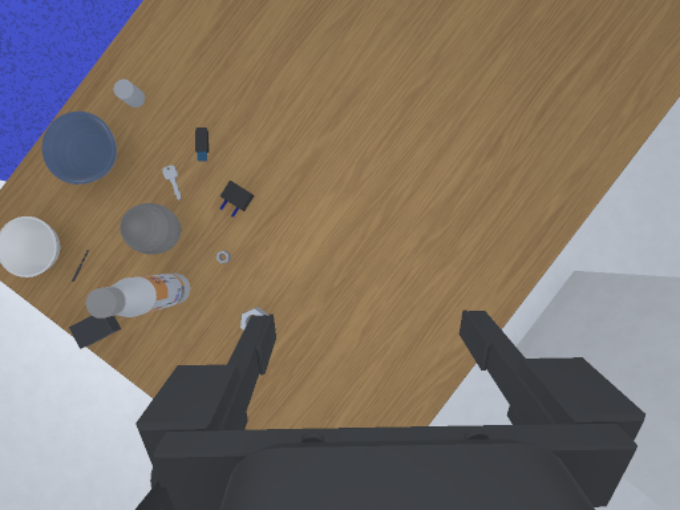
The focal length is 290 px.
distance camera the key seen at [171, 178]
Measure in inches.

16.1

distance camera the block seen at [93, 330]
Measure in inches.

15.5

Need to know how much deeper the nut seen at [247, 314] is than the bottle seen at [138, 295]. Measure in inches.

3.1

